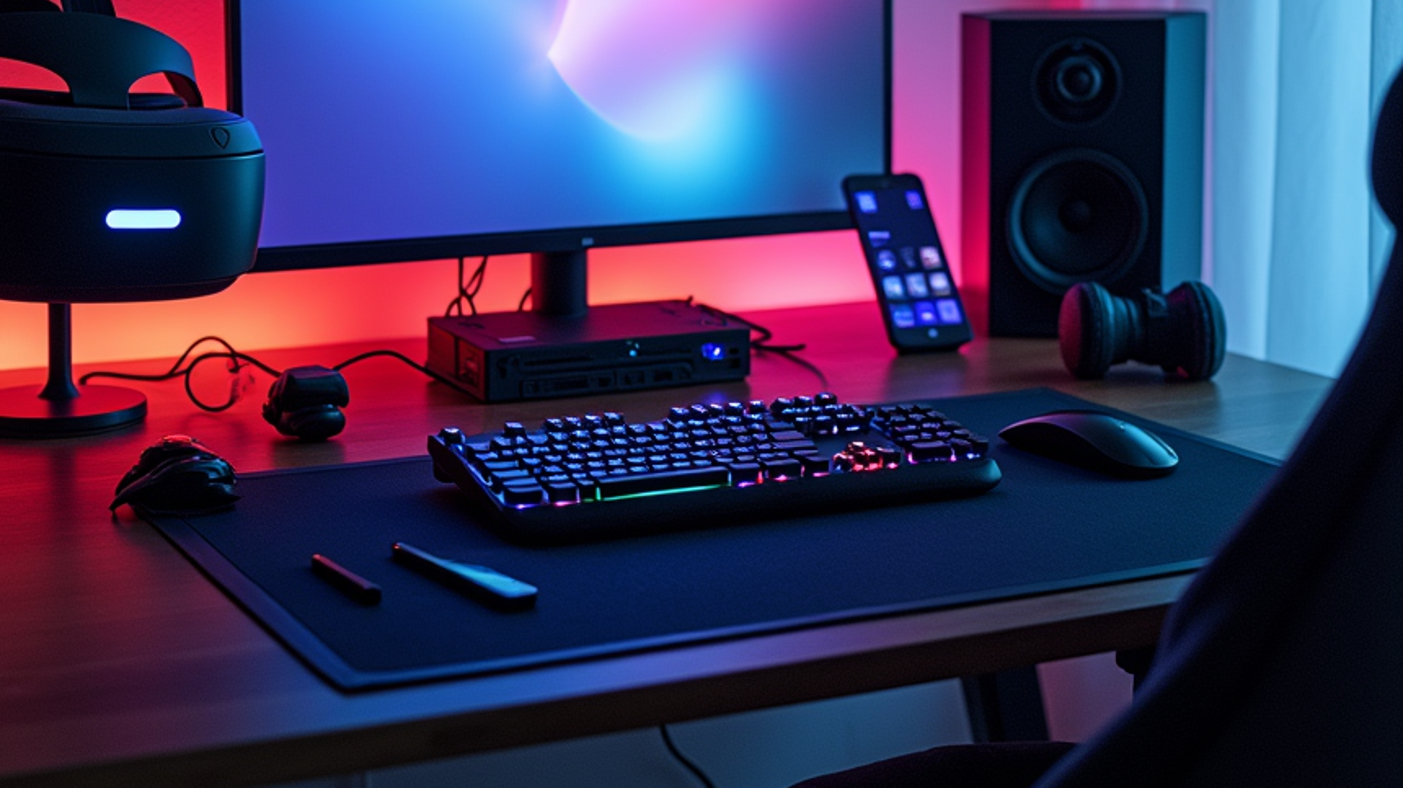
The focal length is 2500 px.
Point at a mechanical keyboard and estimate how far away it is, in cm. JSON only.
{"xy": [710, 464], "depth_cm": 190.4}
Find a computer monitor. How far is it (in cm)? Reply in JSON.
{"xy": [553, 26], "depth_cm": 233.9}
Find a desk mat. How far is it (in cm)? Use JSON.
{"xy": [692, 565], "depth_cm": 179.0}
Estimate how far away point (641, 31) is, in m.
2.373
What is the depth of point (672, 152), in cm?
240.1
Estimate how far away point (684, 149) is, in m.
2.405
